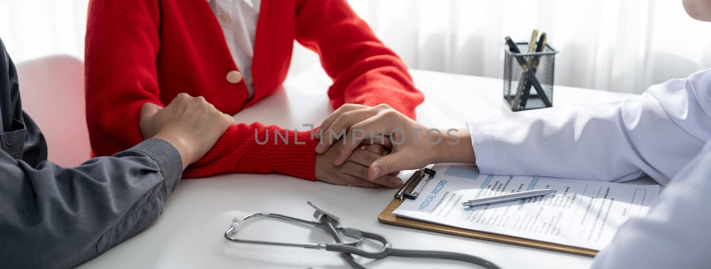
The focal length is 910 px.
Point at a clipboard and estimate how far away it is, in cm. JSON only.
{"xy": [461, 232], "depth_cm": 104.0}
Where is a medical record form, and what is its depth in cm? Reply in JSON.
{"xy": [531, 215], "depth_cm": 106.0}
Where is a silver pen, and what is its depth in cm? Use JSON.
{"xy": [507, 197], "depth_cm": 109.6}
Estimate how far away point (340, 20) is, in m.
1.560
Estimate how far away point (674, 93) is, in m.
1.163
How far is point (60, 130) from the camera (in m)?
1.453
